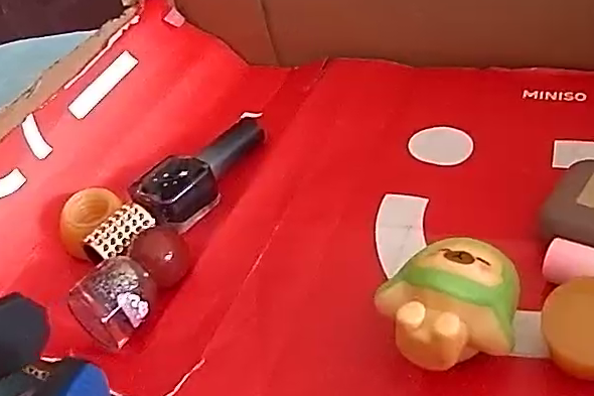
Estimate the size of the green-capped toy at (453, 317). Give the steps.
True size ≈ 3.9 cm
Edge pixels: (434, 242), (464, 360)
Apparent size = √((464 − 434)² + (360 − 242)²) = 122 px
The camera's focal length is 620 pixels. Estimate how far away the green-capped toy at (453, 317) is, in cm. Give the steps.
Distance = focal length × true size ÷ apparent size = 620 × 3.9 ÷ 122 = 19.8 cm
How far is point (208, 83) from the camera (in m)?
0.38
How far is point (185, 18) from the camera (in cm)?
40.1
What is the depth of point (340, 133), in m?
0.32
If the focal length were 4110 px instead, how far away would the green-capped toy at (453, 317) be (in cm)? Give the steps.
Distance = focal length × true size ÷ apparent size = 4110 × 3.9 ÷ 122 = 131.4 cm
